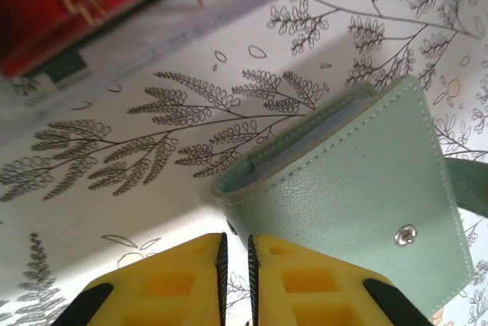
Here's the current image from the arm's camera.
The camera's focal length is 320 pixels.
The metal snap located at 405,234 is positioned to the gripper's right.
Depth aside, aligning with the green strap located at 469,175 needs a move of 83 mm right and 9 mm up.
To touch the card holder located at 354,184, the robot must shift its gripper 36 mm right, 15 mm up and 11 mm forward.
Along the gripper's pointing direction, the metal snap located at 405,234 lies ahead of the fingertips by 15 mm.
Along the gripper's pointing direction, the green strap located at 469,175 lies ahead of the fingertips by 24 mm.
